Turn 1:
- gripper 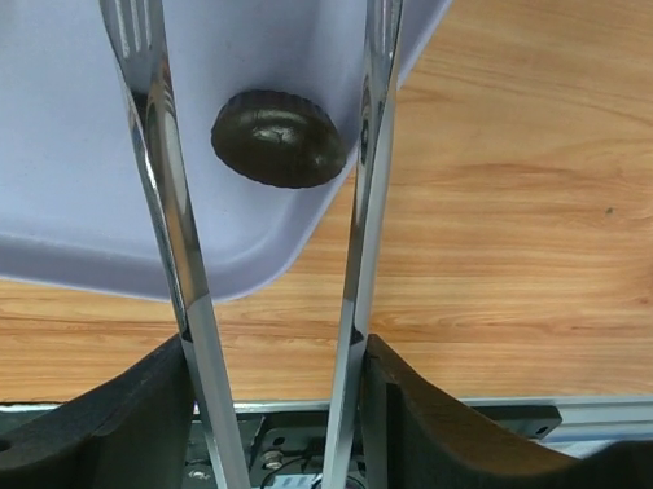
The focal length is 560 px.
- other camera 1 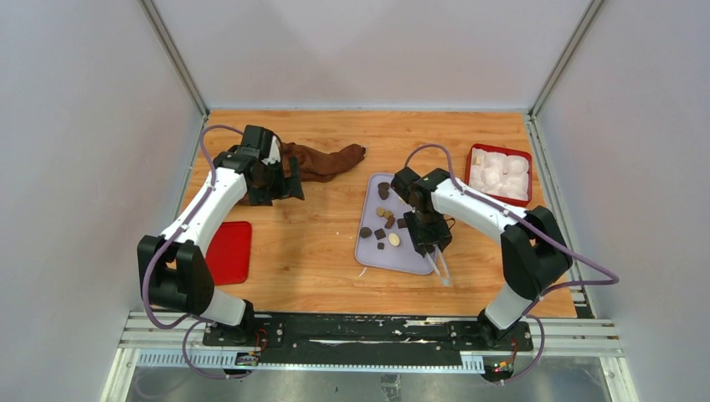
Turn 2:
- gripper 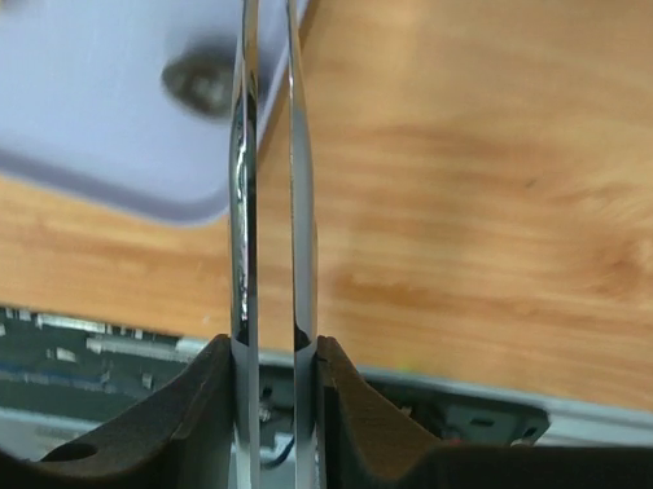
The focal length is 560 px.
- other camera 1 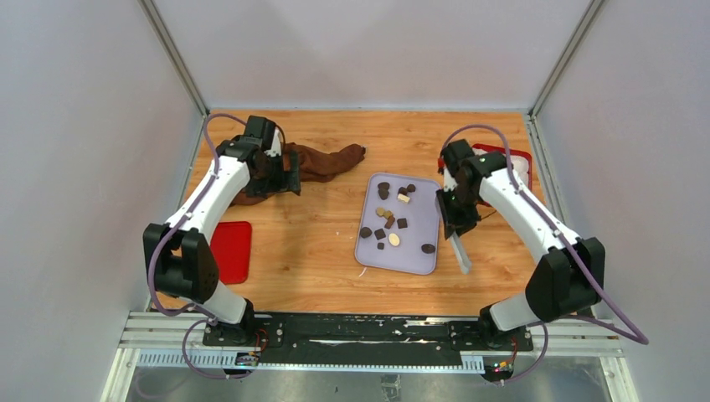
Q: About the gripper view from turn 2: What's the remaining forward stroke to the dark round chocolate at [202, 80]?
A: Around 11 centimetres
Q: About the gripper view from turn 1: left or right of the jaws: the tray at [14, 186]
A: Left
